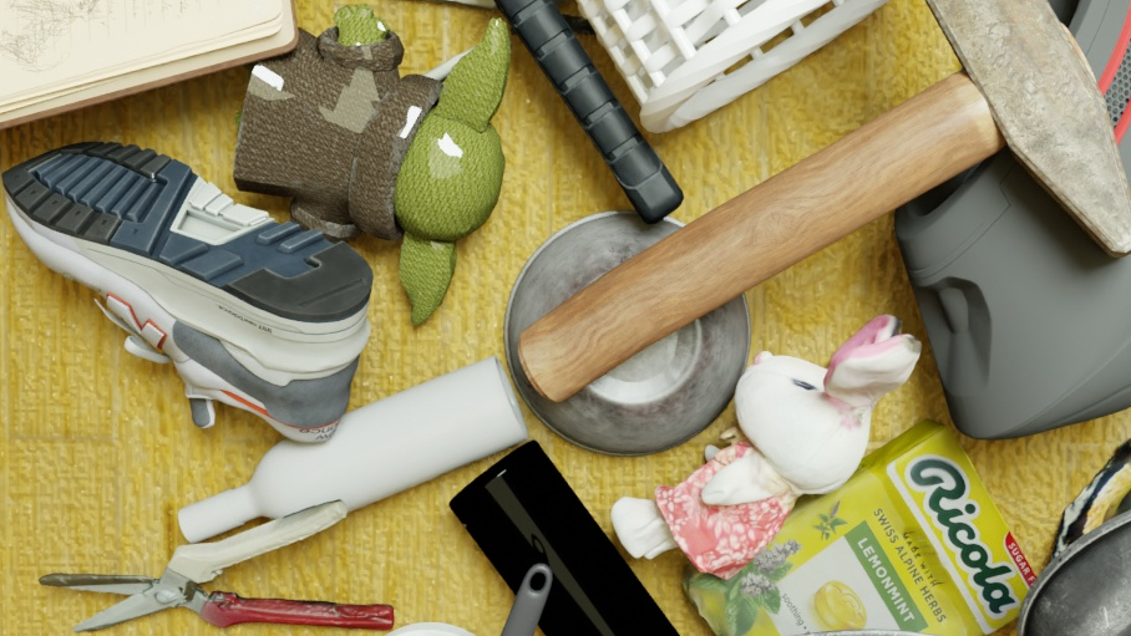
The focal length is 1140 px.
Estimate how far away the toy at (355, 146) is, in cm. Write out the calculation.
Edges: (343, 7), (415, 325)
True size ≈ 17.7 cm
Size in pixels = √((415 − 343)² + (325 − 7)²) = 326 px
Depth = focal length × true size / size in pixels = 1140 × 17.7 / 326 = 61.9 cm
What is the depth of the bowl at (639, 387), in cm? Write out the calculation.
Edges: (502, 330), (750, 330)
True size ≈ 13.9 cm
Size in pixels = 750 − 502 = 248 px
Depth = focal length × true size / size in pixels = 1140 × 13.9 / 248 = 63.9 cm
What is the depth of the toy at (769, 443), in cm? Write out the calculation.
Edges: (884, 315), (649, 558)
True size ≈ 18.3 cm
Size in pixels = √((884 − 649)² + (558 − 315)²) = 338 px
Depth = focal length × true size / size in pixels = 1140 × 18.3 / 338 = 61.7 cm
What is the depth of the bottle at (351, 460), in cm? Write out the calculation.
Edges: (182, 530), (516, 396)
True size ≈ 20.3 cm
Size in pixels = √((516 − 182)² + (530 − 396)²) = 360 px
Depth = focal length × true size / size in pixels = 1140 × 20.3 / 360 = 64.3 cm
